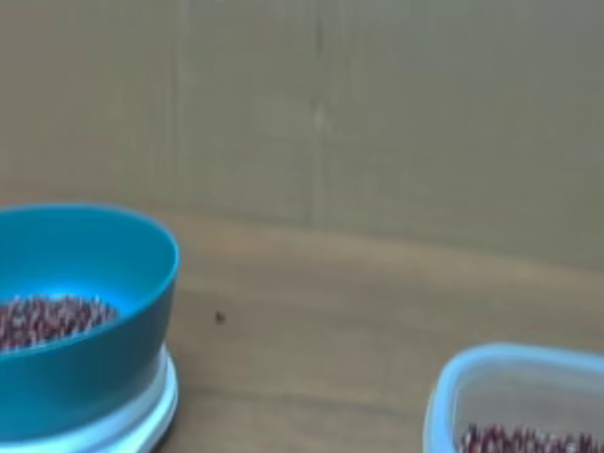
### Straight-line distance, the plain tan panelled wall near (x=509, y=58) to point (x=112, y=422)? I need it in millimeters.
427 millimeters

### What's nearer the camera in this picture, the plain tan panelled wall near (x=509, y=58) or point (x=120, y=364)?
point (x=120, y=364)

### Point (x=294, y=222) from point (x=120, y=364), distance? I need it in millimeters.
368 millimeters

### Given point (x=120, y=296) and point (x=294, y=222), return the one closer to the camera.
point (x=120, y=296)

### Find the depth of point (x=282, y=416). I need it in millimeters.
389 millimeters

### How far off is point (x=210, y=190) from whoever took this picture? I need it in millimeters.
676 millimeters

